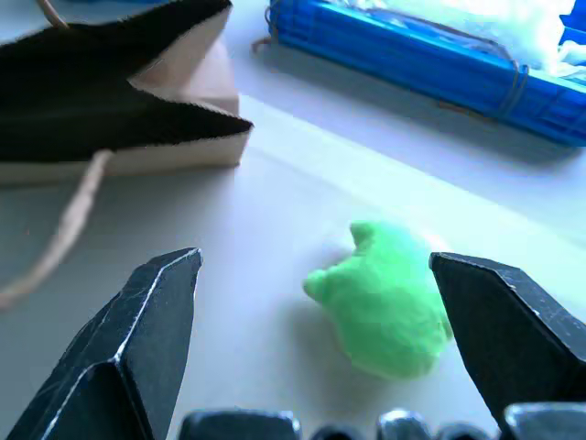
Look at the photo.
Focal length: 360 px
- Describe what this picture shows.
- A gripper's two dark jaws are on either side of a bright green lumpy object on a pale surface, with an open paper bag at the upper left and a blue container holding whitish material at the upper right.
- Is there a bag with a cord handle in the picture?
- Yes, there is.
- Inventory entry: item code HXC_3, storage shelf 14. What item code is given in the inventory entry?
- The item code is HXC_3.
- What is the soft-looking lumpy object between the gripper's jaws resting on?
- It is resting on a pale, smooth surface.
- If you measured from the camera, how much farther would the point at <527, 115> be than the green toy near <390, 297>?
- 5.7 inches.
